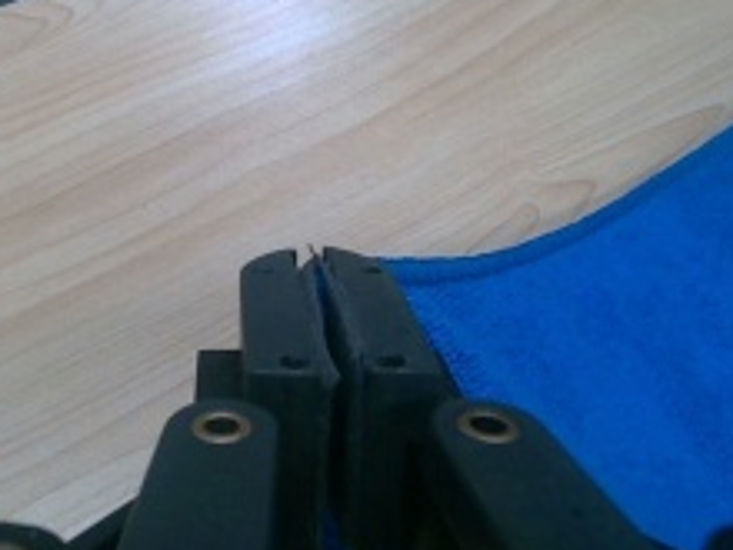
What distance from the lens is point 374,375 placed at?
0.081 m

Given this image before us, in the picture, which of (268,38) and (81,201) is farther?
(268,38)

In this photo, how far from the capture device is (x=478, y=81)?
28.7 centimetres

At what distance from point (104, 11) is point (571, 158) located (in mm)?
187

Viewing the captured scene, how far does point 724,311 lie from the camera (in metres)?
0.244

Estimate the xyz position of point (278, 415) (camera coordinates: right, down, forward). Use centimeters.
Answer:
(-1.0, 1.6, 8.1)

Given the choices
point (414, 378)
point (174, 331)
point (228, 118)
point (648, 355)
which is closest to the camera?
point (414, 378)

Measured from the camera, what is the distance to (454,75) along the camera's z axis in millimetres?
287

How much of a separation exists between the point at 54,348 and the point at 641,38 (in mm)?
260

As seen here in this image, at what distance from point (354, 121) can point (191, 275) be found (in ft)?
0.286

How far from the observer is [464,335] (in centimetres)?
22.0

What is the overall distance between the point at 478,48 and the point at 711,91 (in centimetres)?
9.0

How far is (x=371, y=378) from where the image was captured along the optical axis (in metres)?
0.081

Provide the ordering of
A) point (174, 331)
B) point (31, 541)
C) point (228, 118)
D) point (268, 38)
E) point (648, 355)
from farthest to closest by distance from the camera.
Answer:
point (268, 38)
point (228, 118)
point (648, 355)
point (174, 331)
point (31, 541)

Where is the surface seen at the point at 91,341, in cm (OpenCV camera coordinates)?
(-8.0, 2.0, 20.1)

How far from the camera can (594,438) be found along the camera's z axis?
0.693 feet

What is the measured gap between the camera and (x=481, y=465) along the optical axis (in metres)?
0.070

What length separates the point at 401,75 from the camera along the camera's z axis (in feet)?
0.926

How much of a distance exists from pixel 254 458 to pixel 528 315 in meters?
0.172

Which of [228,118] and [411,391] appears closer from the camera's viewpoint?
[411,391]

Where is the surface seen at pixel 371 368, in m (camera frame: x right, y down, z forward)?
(0.000, 0.010, 0.082)

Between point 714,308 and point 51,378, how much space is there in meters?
0.201

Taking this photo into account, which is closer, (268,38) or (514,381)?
(514,381)
